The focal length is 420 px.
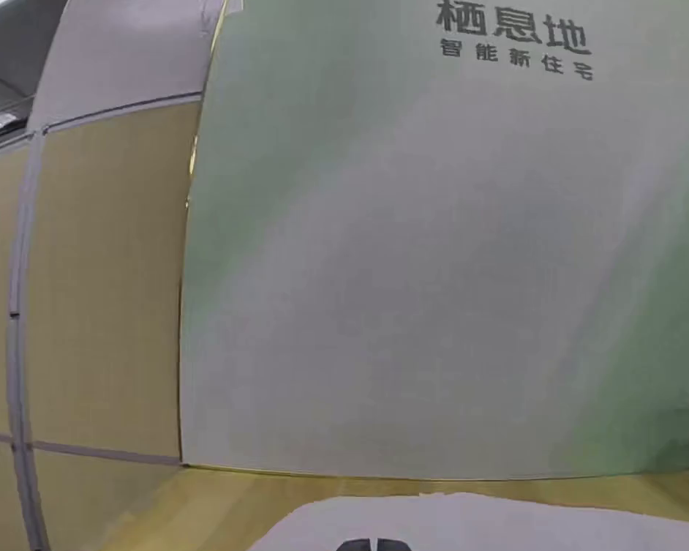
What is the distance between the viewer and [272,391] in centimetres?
63.1

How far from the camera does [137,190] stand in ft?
2.30

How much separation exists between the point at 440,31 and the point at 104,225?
70.4 centimetres

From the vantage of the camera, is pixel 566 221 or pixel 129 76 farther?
pixel 129 76

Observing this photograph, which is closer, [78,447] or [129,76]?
[78,447]

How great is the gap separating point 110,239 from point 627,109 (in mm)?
987

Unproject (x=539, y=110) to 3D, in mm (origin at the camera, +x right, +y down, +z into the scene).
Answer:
(334, -307, 664)

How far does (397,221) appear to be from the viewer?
65.2cm

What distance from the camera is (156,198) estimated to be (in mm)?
694

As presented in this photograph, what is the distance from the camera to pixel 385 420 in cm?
61.3

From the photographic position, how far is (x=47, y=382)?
0.67m

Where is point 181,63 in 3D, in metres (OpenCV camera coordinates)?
(-0.319, -0.430, 0.735)

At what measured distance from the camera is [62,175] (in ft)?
2.38

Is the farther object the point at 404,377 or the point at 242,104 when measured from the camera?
the point at 242,104

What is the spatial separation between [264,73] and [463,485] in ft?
2.55

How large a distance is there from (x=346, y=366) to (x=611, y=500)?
46.4cm

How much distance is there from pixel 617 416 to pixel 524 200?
0.40 metres

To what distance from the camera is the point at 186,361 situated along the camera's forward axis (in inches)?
25.43

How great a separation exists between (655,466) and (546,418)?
263mm

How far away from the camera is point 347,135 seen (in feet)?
2.22

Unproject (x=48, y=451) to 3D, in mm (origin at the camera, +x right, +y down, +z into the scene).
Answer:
(-604, 315, 651)
